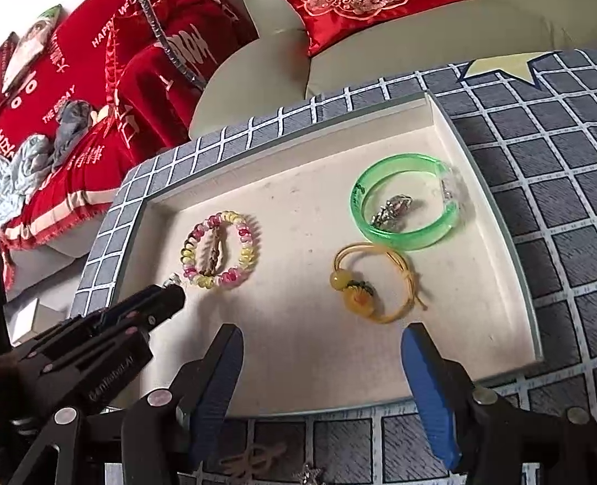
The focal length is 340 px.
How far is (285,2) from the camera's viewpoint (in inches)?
32.93

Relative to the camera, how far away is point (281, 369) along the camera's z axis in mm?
198

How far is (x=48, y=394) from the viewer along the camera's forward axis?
0.110 metres

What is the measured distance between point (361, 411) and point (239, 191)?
22.0 cm

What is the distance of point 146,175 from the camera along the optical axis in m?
0.435

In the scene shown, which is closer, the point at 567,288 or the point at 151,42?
the point at 567,288

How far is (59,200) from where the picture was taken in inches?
40.29

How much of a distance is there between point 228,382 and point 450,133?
206 mm

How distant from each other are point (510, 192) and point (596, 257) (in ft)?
0.247

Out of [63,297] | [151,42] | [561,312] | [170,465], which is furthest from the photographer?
[63,297]

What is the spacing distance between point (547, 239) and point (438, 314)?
0.085 m

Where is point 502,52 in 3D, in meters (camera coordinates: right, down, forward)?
(0.334, -0.321, 0.427)

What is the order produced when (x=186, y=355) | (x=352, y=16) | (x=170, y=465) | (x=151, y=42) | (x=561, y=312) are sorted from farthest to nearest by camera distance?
1. (x=151, y=42)
2. (x=352, y=16)
3. (x=186, y=355)
4. (x=561, y=312)
5. (x=170, y=465)

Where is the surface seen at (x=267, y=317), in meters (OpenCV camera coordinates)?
(-0.021, 0.050, 0.223)

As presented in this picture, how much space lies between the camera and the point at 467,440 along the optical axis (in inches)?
2.47

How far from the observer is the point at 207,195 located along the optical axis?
0.324 m

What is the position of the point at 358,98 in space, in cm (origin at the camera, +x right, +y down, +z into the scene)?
(6.0, -15.0, 32.8)

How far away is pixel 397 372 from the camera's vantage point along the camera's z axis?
0.552ft

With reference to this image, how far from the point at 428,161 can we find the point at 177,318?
22.6 cm

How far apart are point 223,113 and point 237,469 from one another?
1.879 ft

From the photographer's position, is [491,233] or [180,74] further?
[180,74]

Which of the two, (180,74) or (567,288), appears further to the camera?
(180,74)

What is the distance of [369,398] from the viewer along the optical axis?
0.550 feet
